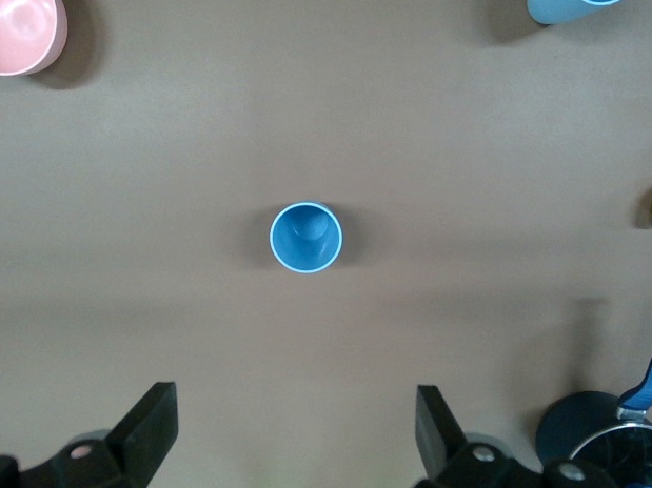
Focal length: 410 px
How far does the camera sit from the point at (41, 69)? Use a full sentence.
The point at (41, 69) sits 48.9 cm from the camera.
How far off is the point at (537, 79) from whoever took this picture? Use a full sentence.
The distance from the camera to the point at (537, 79) is 50.4 cm.
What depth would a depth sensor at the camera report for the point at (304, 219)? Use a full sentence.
The distance between the lens and the point at (304, 219) is 54.0 cm.
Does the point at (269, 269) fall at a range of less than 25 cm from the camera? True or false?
False
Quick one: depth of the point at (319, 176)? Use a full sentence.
The distance from the camera to the point at (319, 176) is 53.3 cm.
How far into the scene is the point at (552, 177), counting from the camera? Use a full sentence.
From the viewpoint of this photo, the point at (552, 177) is 53.1 cm away.
